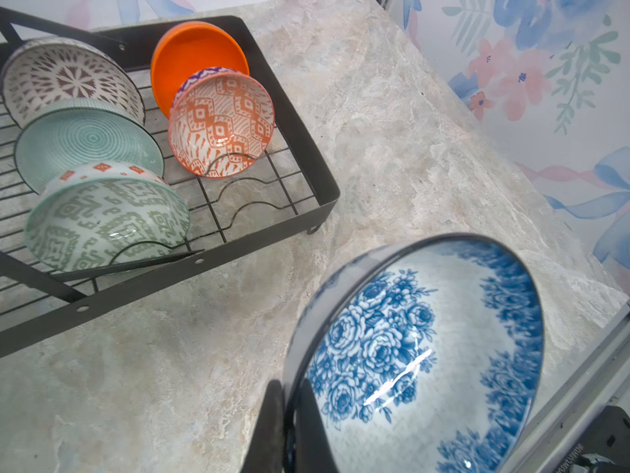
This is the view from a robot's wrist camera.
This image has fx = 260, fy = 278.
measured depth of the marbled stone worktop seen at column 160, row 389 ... 23.4 cm
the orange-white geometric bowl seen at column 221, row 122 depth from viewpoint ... 31.9 cm
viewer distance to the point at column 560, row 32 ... 43.8 cm
